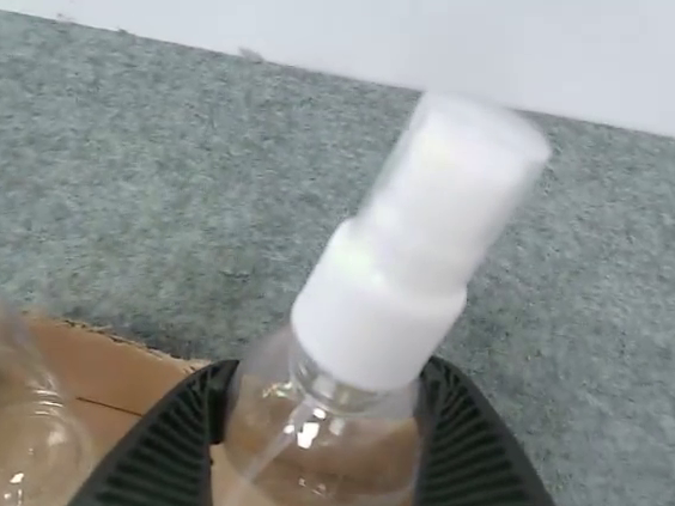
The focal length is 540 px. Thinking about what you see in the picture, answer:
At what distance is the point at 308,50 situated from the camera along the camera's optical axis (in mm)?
341

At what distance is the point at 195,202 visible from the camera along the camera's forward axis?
0.269 m

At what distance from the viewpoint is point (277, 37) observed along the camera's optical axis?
1.107 ft

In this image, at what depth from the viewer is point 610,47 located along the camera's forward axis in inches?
12.24

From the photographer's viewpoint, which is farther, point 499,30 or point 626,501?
point 499,30

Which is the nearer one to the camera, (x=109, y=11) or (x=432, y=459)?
(x=432, y=459)

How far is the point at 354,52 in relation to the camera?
1.113 ft

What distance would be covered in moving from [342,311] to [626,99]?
1.017 feet

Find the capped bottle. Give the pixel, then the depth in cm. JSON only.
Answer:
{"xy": [320, 443], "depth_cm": 11.4}

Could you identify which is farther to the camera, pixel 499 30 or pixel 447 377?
pixel 499 30

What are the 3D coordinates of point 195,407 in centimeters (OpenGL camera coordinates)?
(-2.8, -3.0, -10.5)

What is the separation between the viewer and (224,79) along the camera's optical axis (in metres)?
0.319

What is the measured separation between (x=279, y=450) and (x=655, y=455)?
0.184 m

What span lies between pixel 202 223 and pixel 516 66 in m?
0.210

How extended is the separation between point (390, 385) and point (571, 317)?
0.176 meters

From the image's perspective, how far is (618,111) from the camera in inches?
13.48

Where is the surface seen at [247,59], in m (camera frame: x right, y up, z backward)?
(-0.055, 0.118, -0.334)

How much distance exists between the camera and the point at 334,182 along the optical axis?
0.289 m
